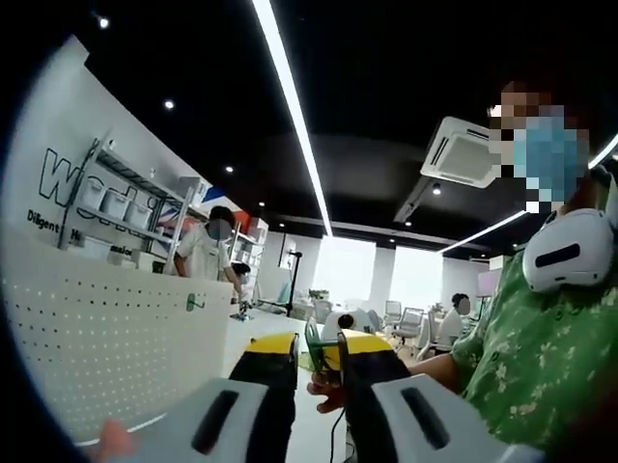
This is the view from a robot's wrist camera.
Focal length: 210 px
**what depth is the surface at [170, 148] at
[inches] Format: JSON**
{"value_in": 92.8}

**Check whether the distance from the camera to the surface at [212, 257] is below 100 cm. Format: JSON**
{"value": false}

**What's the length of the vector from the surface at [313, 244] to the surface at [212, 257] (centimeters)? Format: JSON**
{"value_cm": 446.5}

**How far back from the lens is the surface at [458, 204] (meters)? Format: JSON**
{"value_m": 3.220}

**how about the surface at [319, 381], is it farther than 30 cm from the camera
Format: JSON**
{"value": false}

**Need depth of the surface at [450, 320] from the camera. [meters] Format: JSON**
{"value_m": 1.813}

